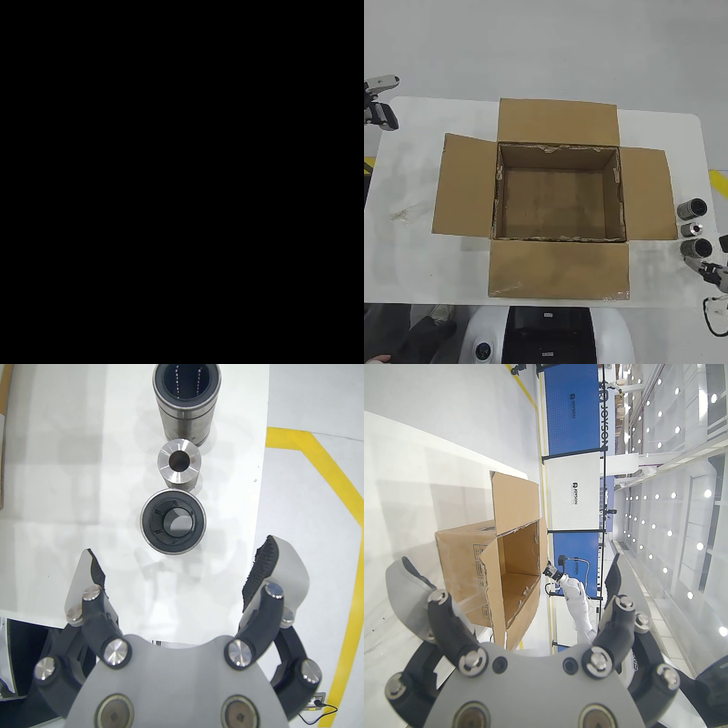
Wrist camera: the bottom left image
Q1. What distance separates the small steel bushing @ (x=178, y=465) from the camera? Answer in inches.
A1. 5.6 in

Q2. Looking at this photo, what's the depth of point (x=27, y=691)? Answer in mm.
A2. 494 mm

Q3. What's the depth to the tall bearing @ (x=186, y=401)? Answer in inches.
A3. 4.4 in

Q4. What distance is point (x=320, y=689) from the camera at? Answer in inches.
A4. 32.4 in

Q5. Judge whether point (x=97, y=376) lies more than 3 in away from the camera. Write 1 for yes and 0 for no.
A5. 1

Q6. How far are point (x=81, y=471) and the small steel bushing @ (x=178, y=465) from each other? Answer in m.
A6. 0.130 m

